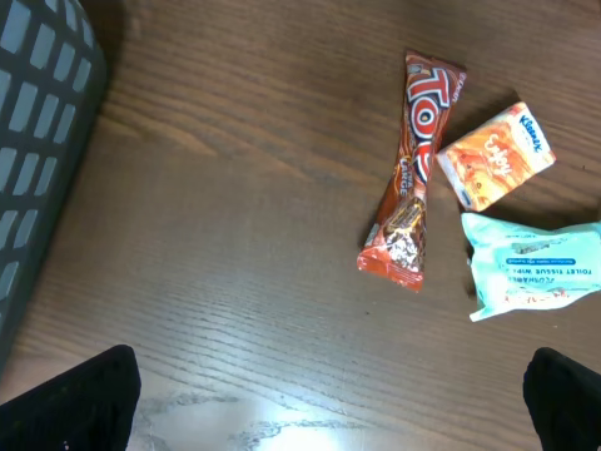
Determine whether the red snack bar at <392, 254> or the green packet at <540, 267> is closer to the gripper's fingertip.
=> The red snack bar is closer.
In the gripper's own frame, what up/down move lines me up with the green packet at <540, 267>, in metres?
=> The up/down move of the end effector in its own frame that lines it up with the green packet at <540, 267> is 0.081 metres down.
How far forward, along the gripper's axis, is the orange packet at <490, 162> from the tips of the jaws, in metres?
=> Around 0.218 metres forward.
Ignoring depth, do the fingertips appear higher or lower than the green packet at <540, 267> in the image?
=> In the image, the fingertips appear lower than the green packet at <540, 267>.
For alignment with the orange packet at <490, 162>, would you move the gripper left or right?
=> Hmm, right.
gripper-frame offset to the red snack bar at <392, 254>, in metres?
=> Move the gripper 0.046 metres right, 0.079 metres down and 0.190 metres forward.
